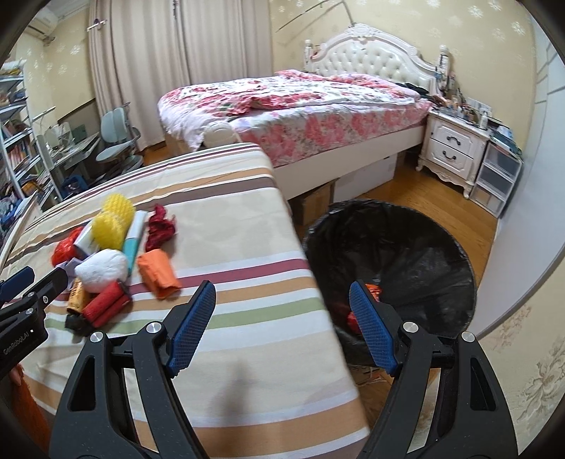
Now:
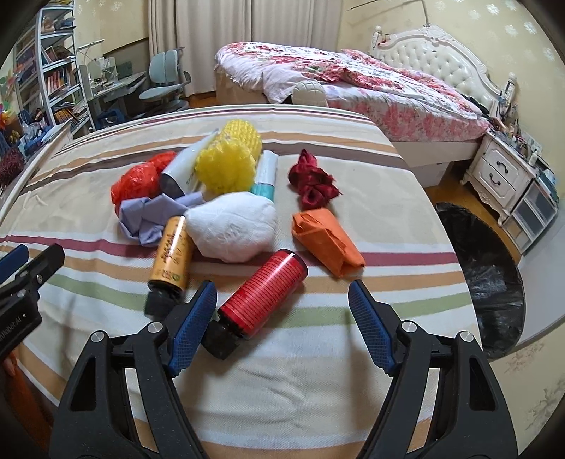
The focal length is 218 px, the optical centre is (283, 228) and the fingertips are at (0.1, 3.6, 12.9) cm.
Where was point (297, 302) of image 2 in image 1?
[124, 318]
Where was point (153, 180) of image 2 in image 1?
[70, 249]
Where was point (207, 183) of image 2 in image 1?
[101, 244]
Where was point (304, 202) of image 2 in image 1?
[147, 246]
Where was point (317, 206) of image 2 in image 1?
[152, 248]
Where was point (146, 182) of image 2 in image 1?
[65, 251]
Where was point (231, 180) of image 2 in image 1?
[110, 241]
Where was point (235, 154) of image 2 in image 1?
[106, 223]
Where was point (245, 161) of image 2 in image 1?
[113, 227]
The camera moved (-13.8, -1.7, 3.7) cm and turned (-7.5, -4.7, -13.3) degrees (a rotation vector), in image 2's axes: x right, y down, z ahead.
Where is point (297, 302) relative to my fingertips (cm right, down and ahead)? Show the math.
Same point in image 1: (124, 318)
Lens distortion: too large to triangulate
Depth by eye ≈ 12.5 cm
Right of the camera ≈ 0.9 cm
Down from the camera ≈ 4.4 cm
From the fingertips = (right, down, depth) − fingertips = (0.9, 4.4, 12.5) − (0.1, 3.6, 12.9) = (0.8, 0.8, -0.4) cm
Between the fingers? yes
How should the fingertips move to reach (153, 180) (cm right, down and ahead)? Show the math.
Same point in image 1: (70, 249)
Lens distortion: too large to triangulate
Depth by eye ≈ 14.4 cm
Right of the camera ≈ -10.0 cm
Down from the camera ≈ -3.6 cm
From the fingertips = (right, down, depth) − fingertips = (-10.0, -3.6, 14.4) − (0.1, 3.6, 12.9) = (-10.1, -7.2, 1.5) cm
Between the fingers? no
